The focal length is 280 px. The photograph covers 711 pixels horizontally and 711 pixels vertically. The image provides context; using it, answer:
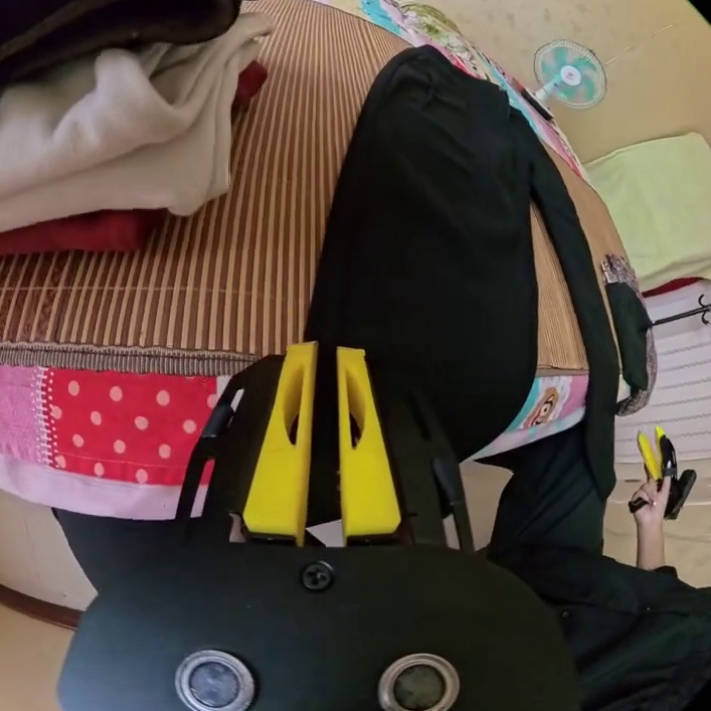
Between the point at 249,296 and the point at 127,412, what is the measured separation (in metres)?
0.107

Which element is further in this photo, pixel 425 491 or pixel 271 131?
pixel 271 131

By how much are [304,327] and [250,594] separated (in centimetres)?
16.1

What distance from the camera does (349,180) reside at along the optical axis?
227 mm

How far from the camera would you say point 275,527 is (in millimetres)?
58

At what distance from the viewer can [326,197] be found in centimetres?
21.7

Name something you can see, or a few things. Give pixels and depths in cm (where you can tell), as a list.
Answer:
- striped bed mat (246,244): 17.8 cm
- patchwork sheet (114,416): 13.0 cm
- black pants (435,244)
- fan (570,73)

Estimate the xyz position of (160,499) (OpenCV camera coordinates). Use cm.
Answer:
(-11.9, 9.0, 13.7)

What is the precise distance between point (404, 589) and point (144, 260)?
0.694 ft

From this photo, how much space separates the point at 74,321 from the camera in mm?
123

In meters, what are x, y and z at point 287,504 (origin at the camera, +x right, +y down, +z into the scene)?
(-0.016, 0.037, 0.063)

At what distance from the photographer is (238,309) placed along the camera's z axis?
16.8cm

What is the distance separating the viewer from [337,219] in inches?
8.44

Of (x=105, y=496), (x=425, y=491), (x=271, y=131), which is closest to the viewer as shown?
(x=425, y=491)

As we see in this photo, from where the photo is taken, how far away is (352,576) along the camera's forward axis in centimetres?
4.6

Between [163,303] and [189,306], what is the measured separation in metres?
0.017

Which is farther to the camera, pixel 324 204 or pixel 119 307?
pixel 324 204

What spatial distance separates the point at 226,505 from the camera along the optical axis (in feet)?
0.198
